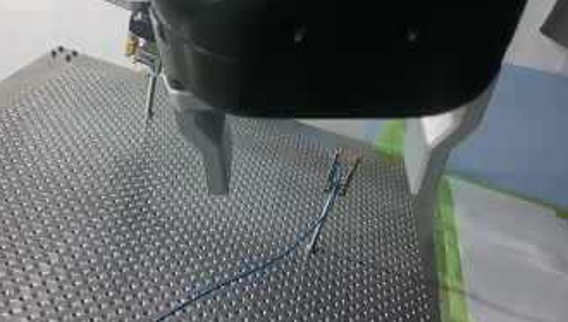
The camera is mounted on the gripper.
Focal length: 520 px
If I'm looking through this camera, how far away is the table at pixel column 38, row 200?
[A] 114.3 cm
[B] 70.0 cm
[B]

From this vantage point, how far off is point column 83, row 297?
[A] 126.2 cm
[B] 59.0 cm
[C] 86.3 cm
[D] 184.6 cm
[B]

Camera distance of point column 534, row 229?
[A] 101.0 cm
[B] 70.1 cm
[A]

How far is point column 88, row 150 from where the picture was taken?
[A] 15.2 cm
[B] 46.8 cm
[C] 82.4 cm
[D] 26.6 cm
[C]

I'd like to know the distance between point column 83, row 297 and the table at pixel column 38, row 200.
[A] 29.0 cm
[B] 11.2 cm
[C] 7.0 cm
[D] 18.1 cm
[D]

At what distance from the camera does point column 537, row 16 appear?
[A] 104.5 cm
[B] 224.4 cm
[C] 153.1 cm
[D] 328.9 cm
[C]

